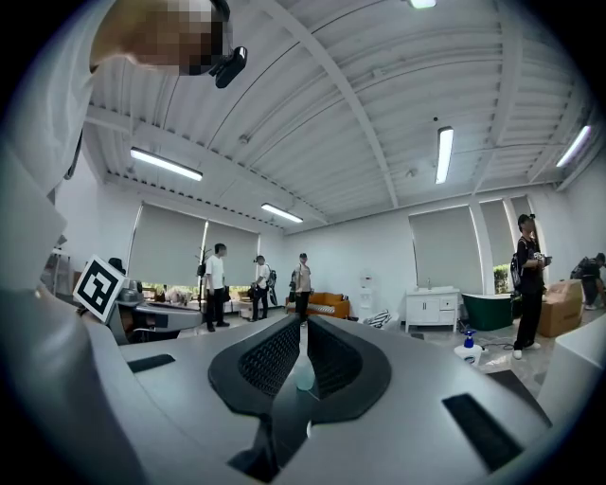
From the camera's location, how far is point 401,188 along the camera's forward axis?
2.54 m

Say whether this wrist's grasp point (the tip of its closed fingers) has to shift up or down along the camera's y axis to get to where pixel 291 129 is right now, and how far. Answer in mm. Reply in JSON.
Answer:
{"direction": "up", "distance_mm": 1475}

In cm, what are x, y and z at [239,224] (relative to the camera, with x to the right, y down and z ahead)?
(-190.0, -63.1, 398.1)

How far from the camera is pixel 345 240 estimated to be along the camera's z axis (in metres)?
3.83

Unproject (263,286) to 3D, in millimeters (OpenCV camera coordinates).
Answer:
(-956, 981, 3287)

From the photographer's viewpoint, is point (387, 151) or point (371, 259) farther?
point (371, 259)

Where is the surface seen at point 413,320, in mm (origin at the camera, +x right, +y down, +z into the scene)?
(2008, 1379, 2074)

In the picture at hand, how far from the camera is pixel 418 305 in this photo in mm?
2086

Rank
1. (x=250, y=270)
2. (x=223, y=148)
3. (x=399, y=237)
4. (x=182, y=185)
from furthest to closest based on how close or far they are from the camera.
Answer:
1. (x=250, y=270)
2. (x=399, y=237)
3. (x=182, y=185)
4. (x=223, y=148)

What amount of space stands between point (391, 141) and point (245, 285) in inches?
185.44

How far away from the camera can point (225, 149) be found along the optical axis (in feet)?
5.55

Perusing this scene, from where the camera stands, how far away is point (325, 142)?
1.67m

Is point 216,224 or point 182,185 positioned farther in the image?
point 216,224

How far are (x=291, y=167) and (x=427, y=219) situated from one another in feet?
10.33

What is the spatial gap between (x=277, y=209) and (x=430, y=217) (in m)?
3.44

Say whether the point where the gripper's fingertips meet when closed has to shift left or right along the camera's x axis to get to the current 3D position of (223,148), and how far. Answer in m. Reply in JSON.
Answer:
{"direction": "left", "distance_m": 1.138}

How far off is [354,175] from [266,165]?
1.51 m

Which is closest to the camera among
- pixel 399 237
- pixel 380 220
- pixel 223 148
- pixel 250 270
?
pixel 223 148

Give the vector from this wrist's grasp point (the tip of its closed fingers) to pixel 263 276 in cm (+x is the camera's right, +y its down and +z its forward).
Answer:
(-95.0, 68.1, 321.4)

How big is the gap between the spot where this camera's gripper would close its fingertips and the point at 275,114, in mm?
1942

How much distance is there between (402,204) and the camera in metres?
2.83

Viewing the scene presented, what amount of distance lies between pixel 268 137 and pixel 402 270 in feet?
11.53

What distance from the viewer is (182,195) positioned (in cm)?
274.2

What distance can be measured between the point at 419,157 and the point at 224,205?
13.887 feet

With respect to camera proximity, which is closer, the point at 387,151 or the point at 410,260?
the point at 387,151

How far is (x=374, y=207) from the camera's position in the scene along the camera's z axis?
324.8cm

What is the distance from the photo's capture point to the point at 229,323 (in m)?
2.79
